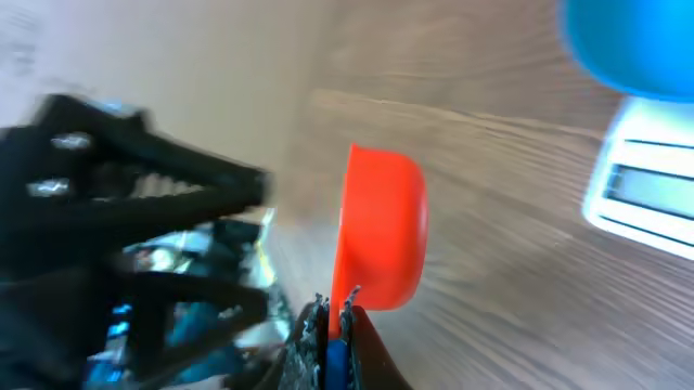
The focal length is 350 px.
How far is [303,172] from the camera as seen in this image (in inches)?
30.79

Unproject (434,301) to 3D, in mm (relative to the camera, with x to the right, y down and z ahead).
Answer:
(96, 116, 375)

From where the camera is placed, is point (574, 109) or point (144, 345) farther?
point (574, 109)

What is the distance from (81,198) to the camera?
0.112 metres

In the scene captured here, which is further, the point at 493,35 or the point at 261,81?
the point at 261,81

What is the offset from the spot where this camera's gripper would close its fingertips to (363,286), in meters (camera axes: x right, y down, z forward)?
(0.006, -0.006, 0.014)

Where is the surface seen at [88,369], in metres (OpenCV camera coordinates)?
(-0.114, 0.079, 0.156)

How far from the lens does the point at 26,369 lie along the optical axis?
13.1 cm

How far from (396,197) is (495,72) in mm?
331

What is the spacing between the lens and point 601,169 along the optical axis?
0.247 meters

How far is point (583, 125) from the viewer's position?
0.281 m

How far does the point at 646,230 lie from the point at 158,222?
10.68 inches

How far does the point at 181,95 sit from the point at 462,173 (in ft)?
2.049

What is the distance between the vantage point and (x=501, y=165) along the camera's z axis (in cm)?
34.1

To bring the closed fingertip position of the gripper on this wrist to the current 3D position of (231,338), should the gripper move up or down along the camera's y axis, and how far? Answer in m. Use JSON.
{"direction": "down", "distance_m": 0.042}

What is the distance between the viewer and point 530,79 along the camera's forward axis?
0.334 meters

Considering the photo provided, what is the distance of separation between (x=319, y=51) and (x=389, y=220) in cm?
81.5

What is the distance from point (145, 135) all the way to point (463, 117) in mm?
349

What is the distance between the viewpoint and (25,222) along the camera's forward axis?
88 millimetres

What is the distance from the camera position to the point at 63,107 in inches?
4.59

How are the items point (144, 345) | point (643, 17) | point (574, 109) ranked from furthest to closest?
point (574, 109), point (643, 17), point (144, 345)

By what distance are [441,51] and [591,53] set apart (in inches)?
11.35

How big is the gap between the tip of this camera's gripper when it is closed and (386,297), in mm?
21

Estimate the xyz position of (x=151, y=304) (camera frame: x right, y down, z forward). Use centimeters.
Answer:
(-10.5, 6.1, 19.0)

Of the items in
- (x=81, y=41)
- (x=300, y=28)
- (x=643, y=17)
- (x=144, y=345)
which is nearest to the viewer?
(x=144, y=345)

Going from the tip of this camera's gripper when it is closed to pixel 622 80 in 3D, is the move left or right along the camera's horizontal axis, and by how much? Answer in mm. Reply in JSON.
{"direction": "right", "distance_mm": 146}
